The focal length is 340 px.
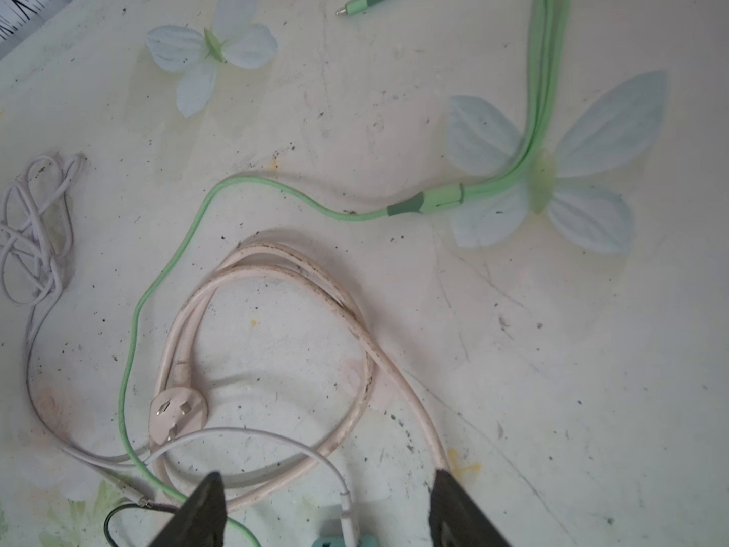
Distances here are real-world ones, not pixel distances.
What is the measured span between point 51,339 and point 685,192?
0.437 meters

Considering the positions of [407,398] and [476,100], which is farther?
[476,100]

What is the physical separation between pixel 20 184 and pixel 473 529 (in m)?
0.367

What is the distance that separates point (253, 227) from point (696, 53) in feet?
0.816

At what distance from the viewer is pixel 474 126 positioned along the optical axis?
0.678 ft

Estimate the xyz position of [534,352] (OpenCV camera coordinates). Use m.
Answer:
(0.088, 0.040, 0.188)

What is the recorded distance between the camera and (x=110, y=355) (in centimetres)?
24.5

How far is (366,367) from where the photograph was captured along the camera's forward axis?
194 mm

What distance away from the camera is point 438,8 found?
0.218 m

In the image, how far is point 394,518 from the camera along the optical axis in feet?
0.631

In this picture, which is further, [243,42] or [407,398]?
[243,42]

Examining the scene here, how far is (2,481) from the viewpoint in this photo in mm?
258

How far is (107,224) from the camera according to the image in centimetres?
25.8

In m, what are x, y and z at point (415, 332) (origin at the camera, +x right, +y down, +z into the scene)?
(0.028, 0.033, 0.201)

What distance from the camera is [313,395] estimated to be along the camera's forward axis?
0.686ft

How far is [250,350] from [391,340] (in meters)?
0.096

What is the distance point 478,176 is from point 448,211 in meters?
0.024

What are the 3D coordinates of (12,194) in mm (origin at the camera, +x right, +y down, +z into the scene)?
(-329, -70, 286)

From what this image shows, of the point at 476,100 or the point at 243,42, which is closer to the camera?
the point at 476,100

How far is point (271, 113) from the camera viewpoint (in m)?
0.236

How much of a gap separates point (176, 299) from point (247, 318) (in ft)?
0.204
